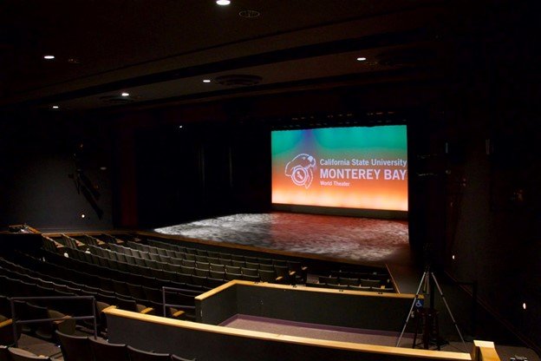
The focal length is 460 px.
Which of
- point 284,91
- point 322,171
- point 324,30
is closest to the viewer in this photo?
point 324,30

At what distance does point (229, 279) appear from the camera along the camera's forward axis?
750 centimetres

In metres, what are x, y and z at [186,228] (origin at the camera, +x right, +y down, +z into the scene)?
(-2.75, 1.58, 15.05)

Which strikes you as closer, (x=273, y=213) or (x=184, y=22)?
(x=184, y=22)

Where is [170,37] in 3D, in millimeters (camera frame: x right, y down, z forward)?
(-1357, -1933, 6195)

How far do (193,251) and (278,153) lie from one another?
6973 mm

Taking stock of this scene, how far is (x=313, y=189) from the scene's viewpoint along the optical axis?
1633 centimetres

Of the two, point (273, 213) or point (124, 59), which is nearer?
point (124, 59)

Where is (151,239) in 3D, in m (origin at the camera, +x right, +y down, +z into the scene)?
(-3.68, 1.83, 14.12)

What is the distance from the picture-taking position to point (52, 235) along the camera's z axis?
13.8m

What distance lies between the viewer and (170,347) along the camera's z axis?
149 inches

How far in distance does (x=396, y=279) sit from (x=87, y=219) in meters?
10.9

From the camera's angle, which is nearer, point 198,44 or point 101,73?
point 198,44

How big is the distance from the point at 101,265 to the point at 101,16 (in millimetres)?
4717

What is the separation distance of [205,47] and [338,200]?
393 inches

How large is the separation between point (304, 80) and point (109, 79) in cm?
402

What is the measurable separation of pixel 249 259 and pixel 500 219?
217 inches

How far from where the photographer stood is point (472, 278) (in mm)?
7352

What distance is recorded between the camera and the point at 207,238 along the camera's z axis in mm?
13195

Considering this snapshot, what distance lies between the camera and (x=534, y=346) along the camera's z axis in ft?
16.5

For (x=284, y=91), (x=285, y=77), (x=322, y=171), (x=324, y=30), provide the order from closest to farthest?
(x=324, y=30)
(x=285, y=77)
(x=284, y=91)
(x=322, y=171)

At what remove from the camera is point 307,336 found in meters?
4.79

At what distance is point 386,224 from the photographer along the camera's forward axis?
1441 centimetres
